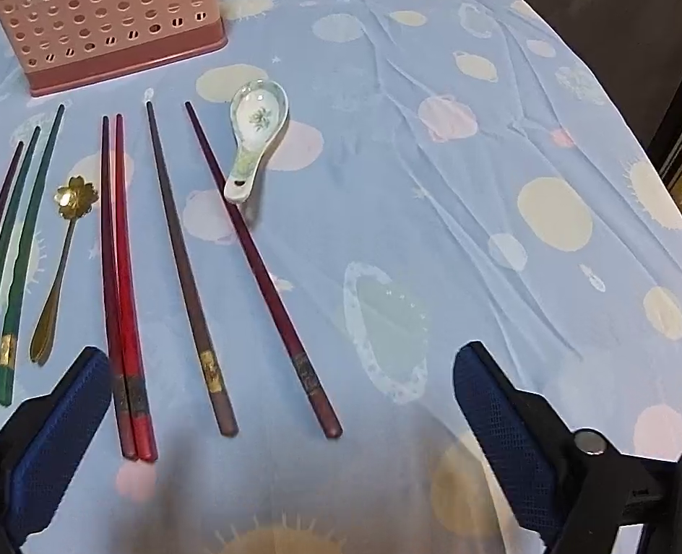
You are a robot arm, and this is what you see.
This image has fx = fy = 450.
> Relative to pixel 595,391, how far back does pixel 193,197 sit? Answer in m. No need to be exact.
about 0.05 metres
> Estimate how far from the lens the ceramic spoon located at 256,141 is. Answer in m. No need to be exact.
about 0.26 metres
> Length of the straight line joining the ceramic spoon located at 256,141 and the tablecloth located at 498,178? Answer in m. No need to be exact.
about 0.15 metres
